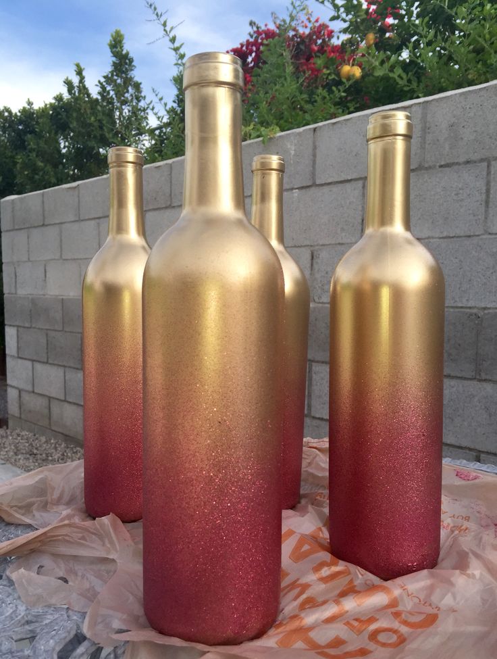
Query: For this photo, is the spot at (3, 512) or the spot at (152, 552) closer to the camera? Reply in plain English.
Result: The spot at (152, 552) is closest.
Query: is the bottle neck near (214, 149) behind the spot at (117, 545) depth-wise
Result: No
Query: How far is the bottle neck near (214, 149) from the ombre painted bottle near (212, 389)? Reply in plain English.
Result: approx 12.2 centimetres
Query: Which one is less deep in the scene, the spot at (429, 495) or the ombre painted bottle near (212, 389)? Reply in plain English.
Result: That's the ombre painted bottle near (212, 389).
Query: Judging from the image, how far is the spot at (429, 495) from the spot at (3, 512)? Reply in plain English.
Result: That's roughly 30.3 centimetres.
